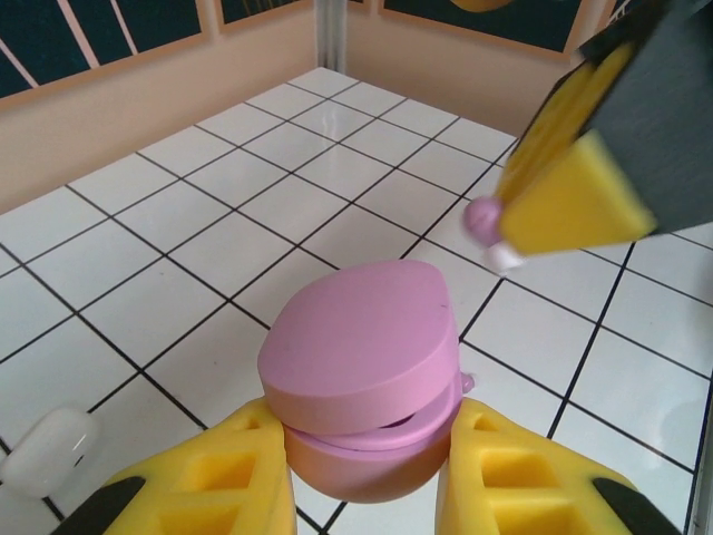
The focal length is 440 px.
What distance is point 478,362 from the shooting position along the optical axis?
0.391 metres

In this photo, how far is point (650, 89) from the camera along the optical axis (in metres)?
0.112

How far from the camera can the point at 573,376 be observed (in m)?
0.385

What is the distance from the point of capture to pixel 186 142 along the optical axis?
625 mm

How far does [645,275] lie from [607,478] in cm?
50.0

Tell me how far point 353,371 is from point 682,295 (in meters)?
0.513

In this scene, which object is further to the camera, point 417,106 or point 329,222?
point 417,106

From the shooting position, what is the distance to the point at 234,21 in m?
0.658

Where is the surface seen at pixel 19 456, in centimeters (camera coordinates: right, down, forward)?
(-23.3, 12.9, 30.3)

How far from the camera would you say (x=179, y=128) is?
0.661m

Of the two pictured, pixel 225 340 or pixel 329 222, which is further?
pixel 329 222

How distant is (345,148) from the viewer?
62.9 centimetres

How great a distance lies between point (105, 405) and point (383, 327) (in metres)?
0.349

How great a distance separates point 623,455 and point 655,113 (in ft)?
1.044

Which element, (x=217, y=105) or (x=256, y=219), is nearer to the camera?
(x=256, y=219)

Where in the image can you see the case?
(359, 358)

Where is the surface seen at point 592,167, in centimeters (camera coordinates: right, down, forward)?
(6.4, -2.7, 11.7)

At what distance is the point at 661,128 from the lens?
113mm
